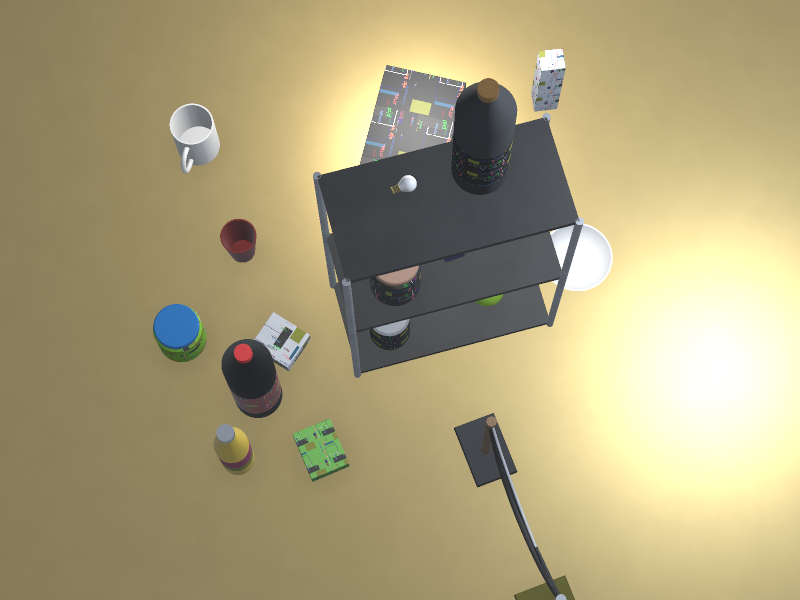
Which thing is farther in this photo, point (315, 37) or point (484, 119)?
point (315, 37)

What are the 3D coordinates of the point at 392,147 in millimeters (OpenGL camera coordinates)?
(-14, 285, -3247)

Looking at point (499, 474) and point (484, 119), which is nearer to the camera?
point (484, 119)

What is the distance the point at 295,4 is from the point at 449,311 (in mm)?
695

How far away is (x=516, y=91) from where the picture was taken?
3.344 m

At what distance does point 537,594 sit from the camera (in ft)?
10.046

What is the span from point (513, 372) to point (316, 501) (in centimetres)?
43.1

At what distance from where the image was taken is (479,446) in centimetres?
313.6

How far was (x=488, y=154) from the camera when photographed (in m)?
2.495

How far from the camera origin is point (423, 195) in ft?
8.729

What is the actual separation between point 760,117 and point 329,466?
1.065 meters

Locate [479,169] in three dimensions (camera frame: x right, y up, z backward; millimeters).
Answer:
(117, 192, -2554)

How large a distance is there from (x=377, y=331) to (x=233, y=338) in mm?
295

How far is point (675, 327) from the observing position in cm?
321.2

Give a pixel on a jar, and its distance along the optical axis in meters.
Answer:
(179,333), 3.110 meters

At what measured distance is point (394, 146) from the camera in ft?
10.654

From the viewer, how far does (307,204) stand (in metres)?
3.282

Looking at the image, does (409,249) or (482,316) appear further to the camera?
(482,316)
